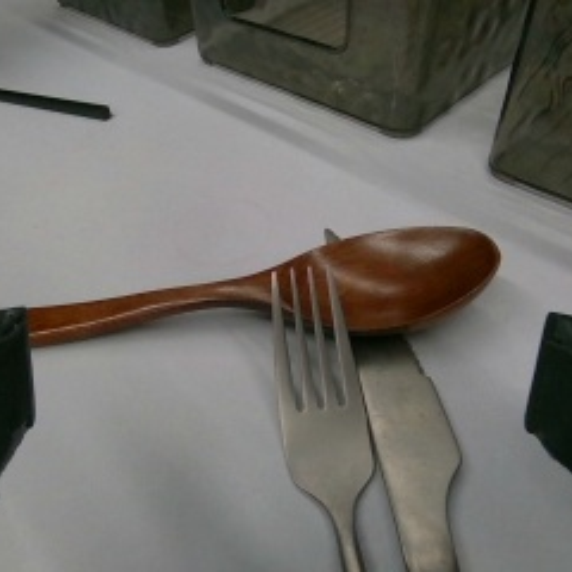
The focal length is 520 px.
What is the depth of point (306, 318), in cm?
15.7
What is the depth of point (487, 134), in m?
0.223
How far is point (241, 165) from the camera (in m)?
0.233
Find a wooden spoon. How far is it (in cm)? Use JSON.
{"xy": [411, 272], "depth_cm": 15.2}
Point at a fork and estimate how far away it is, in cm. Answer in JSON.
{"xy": [322, 418], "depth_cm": 14.4}
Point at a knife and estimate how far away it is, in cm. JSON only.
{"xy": [411, 425], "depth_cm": 14.0}
